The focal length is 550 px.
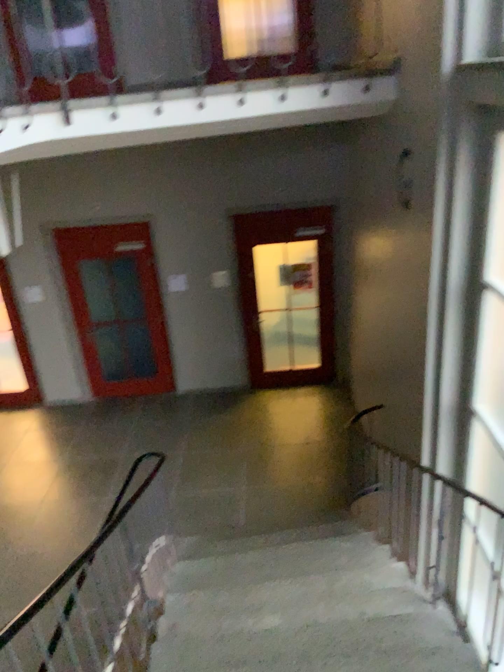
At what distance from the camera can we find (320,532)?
462cm

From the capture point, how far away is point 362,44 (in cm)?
369

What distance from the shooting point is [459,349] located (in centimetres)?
354

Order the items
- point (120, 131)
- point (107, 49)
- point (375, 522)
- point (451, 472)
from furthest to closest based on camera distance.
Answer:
point (375, 522) > point (451, 472) > point (120, 131) > point (107, 49)

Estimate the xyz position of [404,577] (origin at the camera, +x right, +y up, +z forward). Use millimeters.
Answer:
(978, -1586, 3535)

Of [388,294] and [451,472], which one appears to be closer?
[451,472]

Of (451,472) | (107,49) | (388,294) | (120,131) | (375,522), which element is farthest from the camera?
(388,294)

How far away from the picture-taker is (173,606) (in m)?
3.53

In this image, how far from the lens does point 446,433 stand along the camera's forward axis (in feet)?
12.1

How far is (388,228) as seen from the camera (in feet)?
14.8

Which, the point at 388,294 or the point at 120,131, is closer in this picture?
the point at 120,131

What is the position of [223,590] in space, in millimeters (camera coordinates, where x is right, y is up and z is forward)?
(-183, -1730, 3662)

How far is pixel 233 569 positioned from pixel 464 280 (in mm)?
2568

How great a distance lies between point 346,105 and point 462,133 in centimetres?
106

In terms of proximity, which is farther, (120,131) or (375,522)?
(375,522)

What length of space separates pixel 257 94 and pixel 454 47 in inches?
54.1

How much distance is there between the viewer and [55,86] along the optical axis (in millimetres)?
3268

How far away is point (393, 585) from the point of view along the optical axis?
11.3 feet

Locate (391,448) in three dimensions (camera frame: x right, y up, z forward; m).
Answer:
(1.08, -0.92, 4.27)

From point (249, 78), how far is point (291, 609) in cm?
331

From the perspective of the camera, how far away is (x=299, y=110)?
3900mm

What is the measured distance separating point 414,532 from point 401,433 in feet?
2.58

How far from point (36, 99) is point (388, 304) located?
313 cm
